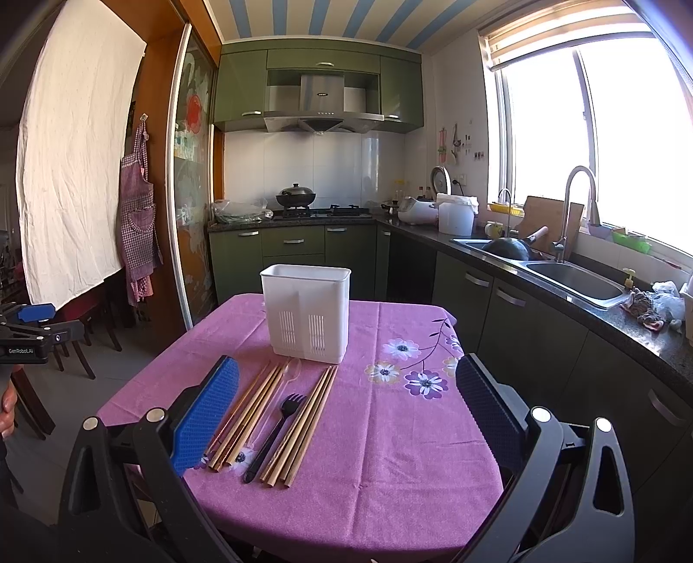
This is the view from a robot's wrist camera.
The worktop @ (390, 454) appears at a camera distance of 0.9 feet.
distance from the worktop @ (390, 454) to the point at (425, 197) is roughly 6.9 feet
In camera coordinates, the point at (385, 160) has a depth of 7.8 feet.
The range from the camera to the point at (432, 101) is 5.9 feet.
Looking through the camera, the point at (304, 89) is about 5.7 feet away.
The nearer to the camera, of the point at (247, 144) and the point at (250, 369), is the point at (250, 369).
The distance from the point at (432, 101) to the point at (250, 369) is 7.9 feet.
